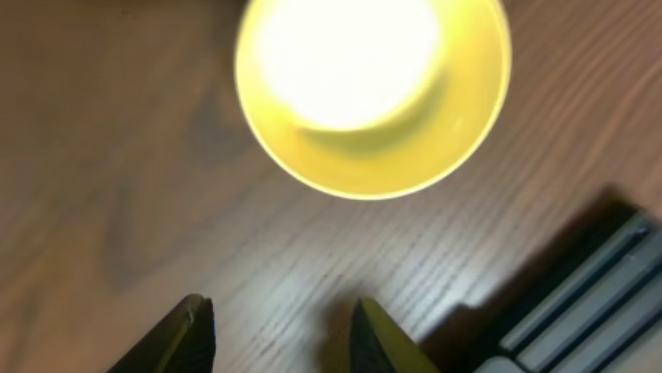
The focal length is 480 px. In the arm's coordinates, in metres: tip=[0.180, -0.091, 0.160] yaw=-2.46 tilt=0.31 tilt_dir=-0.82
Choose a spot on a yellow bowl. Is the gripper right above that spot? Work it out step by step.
Yellow bowl: pixel (373, 50)
Going straight down, the gripper lands at: (284, 187)
Error right in the picture ~ 0.046 m
Error up in the picture ~ 0.074 m
Picture right, in the arm's axes = (cos(yaw), sin(yaw)) = (cos(-2.46), sin(-2.46)) = (-0.777, -0.630)
Picture up, in the arm's axes = (-sin(yaw), cos(yaw)) = (0.630, -0.777)
Move = error right * picture right + error up * picture up = 0.046 * (-0.777, -0.630) + 0.074 * (0.630, -0.777) = (0.011, -0.086) m
Target = tip + move = (0.180, -0.091) + (0.011, -0.086) = (0.191, -0.177) m
Length of the move = sqrt(0.011**2 + (-0.086)**2) = 0.087 m
Lined up (within 0.02 m)? 0.087 >= 0.02, so no
